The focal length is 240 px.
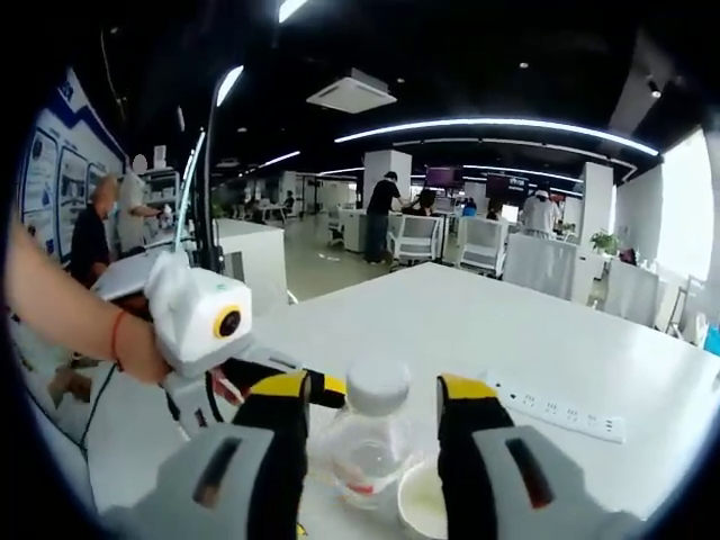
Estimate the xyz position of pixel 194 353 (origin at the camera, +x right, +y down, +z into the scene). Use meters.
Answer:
(-0.114, 0.052, 0.115)

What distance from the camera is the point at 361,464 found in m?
0.098

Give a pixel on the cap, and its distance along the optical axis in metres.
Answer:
(377, 384), 0.102 metres

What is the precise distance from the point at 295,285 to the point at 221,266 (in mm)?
2295

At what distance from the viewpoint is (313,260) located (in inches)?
148.41

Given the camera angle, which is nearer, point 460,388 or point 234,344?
point 460,388

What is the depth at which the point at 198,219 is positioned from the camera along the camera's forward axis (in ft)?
1.453

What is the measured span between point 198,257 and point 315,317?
12.95 inches

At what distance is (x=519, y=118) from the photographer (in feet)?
7.955

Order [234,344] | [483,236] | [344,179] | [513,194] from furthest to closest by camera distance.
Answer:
[344,179], [513,194], [483,236], [234,344]

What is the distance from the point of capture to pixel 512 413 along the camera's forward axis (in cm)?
24.6

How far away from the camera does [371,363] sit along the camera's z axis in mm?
114

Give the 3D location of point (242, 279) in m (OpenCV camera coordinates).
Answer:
(-1.026, 0.052, 1.698)

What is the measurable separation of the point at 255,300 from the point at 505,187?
10.292ft

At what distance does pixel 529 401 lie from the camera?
0.261m

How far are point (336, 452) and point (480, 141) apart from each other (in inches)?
218.70

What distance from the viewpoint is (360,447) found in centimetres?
10.1

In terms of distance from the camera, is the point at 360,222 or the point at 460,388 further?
the point at 360,222
